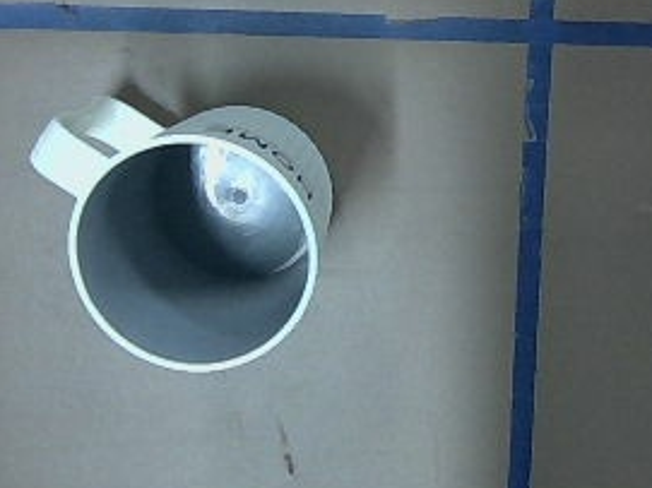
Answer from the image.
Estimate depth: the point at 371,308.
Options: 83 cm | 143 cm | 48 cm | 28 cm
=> 48 cm
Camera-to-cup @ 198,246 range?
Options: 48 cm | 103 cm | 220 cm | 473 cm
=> 48 cm
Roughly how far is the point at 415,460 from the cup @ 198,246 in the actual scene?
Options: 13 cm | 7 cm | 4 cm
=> 13 cm
